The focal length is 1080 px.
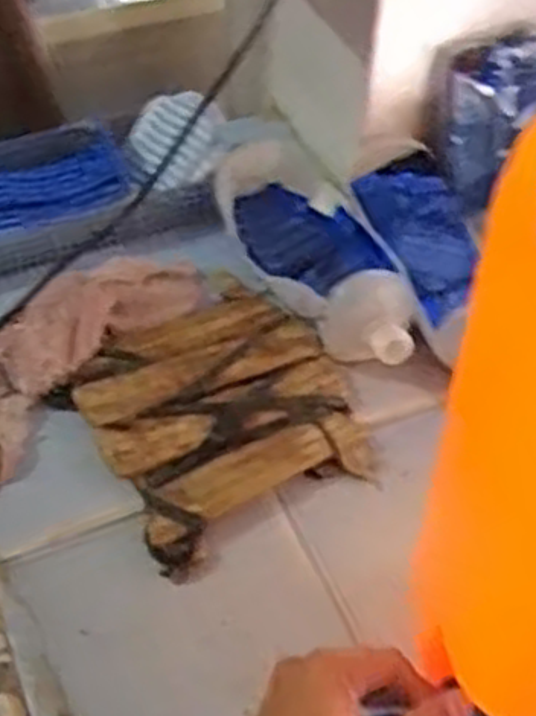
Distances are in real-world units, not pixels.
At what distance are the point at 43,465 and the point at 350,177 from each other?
1.191 ft

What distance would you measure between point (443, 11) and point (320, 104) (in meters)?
0.216

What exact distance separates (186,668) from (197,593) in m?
0.046

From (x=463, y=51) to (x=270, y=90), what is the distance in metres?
0.222

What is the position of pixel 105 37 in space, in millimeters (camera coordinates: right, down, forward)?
(-174, -344, 1124)

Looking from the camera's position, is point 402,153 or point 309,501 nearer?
point 309,501

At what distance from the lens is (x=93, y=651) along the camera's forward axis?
0.704 metres

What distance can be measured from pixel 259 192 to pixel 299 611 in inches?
15.37

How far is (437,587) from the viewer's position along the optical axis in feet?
2.006

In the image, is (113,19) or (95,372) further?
(113,19)

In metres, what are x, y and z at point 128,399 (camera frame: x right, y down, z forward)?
(-0.101, 0.030, 0.788)

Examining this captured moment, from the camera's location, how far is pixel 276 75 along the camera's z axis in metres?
1.006

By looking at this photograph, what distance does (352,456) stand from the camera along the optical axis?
0.786 m

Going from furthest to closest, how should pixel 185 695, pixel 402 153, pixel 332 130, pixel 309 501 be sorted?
pixel 332 130 → pixel 402 153 → pixel 309 501 → pixel 185 695

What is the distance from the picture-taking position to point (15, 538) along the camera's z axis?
741 millimetres

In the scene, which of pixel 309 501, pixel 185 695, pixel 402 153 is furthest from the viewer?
pixel 402 153

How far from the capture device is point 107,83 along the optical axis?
47.32 inches

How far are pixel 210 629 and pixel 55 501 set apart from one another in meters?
0.137

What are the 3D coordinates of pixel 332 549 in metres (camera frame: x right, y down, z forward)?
(0.043, 0.126, 0.748)

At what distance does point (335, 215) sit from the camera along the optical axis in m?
0.909

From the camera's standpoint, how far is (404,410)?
828 millimetres

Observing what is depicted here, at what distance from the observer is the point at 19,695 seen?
2.219ft

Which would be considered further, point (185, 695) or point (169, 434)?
point (169, 434)
